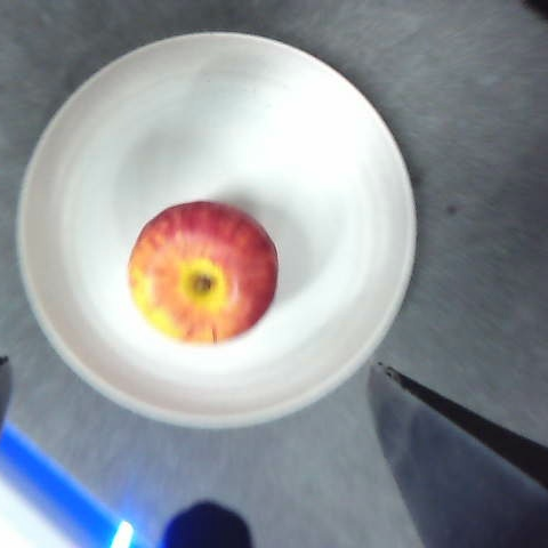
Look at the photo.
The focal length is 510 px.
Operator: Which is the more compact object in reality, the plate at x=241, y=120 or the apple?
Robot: The apple
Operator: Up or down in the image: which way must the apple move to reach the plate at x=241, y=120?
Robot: Up
